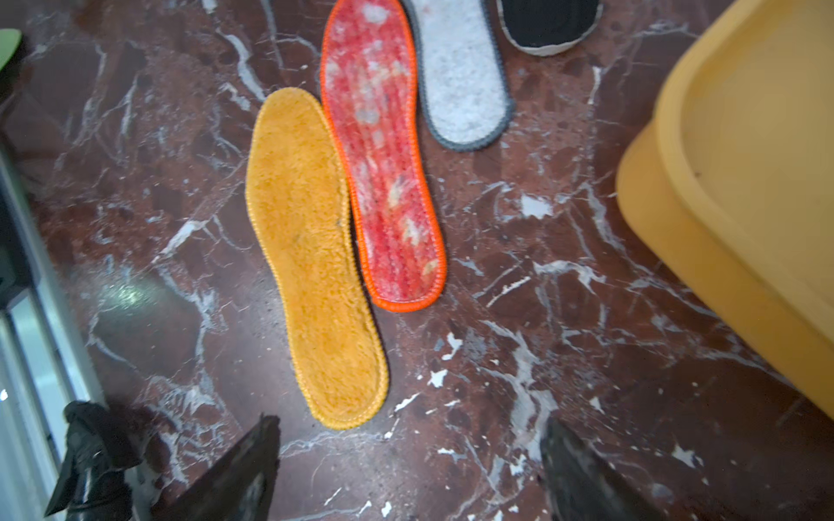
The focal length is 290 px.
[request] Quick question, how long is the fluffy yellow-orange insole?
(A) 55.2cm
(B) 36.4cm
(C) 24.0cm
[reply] (C) 24.0cm
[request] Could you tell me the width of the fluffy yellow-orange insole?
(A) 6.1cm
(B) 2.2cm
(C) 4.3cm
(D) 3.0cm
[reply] (A) 6.1cm
